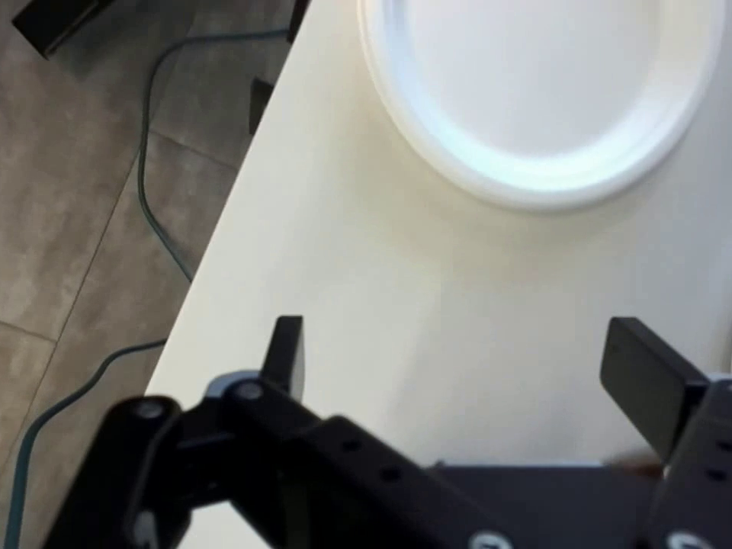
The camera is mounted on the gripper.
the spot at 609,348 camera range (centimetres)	15.9
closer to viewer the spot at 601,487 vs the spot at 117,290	spot at 601,487
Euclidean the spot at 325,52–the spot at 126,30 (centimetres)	95.5
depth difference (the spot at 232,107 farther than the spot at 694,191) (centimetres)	77.0
